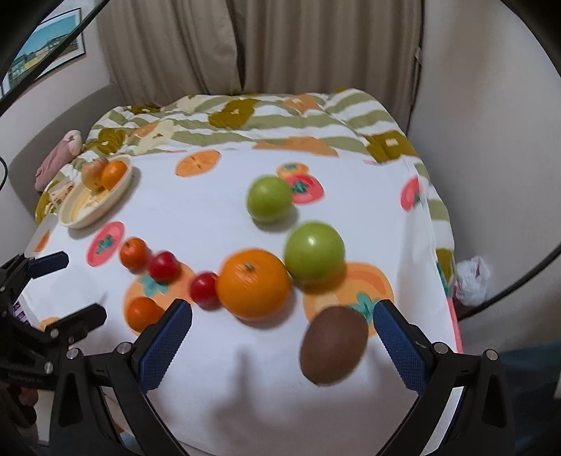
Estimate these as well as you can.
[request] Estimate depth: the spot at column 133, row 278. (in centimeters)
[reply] 20.9 cm, roughly.
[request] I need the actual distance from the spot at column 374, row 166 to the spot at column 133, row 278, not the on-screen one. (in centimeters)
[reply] Approximately 38.6 cm.
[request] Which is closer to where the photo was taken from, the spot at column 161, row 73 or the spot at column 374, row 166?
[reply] The spot at column 374, row 166 is nearer.
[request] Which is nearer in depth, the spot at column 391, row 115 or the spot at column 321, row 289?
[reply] The spot at column 321, row 289 is closer to the camera.
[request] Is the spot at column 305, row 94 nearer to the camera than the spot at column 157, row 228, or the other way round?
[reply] The nearer one is the spot at column 157, row 228.
